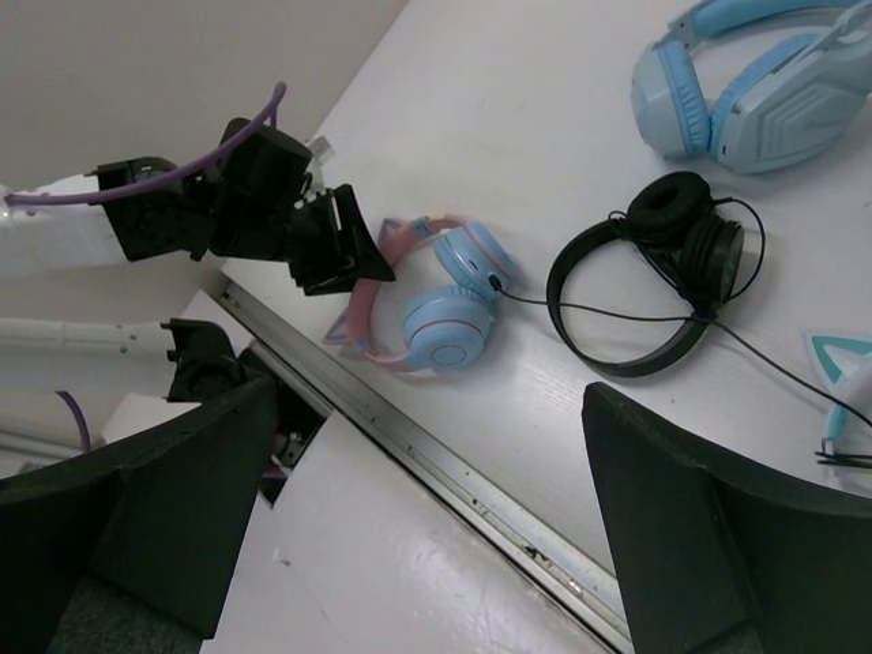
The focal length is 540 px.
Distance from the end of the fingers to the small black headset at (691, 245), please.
Right now, the small black headset at (691, 245) is 31.6 cm from the gripper tips.
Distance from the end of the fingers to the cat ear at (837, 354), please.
Right now, the cat ear at (837, 354) is 33.7 cm from the gripper tips.
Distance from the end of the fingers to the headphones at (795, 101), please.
Right now, the headphones at (795, 101) is 39.3 cm from the gripper tips.
